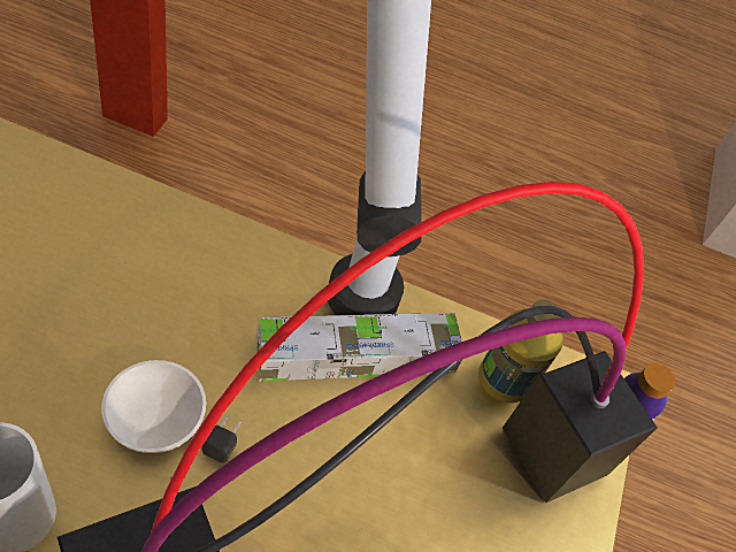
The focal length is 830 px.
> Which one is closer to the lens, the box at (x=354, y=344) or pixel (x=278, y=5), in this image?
That would be the box at (x=354, y=344).
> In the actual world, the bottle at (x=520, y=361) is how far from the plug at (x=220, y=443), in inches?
It comes to 11.2 inches.
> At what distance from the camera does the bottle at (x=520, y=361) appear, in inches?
It's roughly 30.7 inches from the lens.
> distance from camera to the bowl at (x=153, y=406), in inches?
I'd say 30.1 inches.
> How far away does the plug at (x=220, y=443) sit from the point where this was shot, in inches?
It's roughly 28.9 inches from the lens.
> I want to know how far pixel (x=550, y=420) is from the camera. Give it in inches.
Its depth is about 29.0 inches.
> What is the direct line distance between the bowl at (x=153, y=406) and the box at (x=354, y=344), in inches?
My estimate is 7.7 inches.
